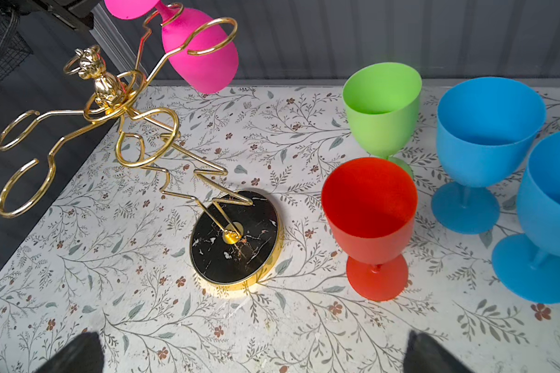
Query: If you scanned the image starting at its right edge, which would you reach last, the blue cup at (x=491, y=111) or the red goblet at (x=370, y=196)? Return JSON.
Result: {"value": "the red goblet"}
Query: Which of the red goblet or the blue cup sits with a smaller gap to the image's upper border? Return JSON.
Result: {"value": "the blue cup"}
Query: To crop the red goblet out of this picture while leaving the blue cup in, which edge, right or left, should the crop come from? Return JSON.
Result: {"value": "left"}
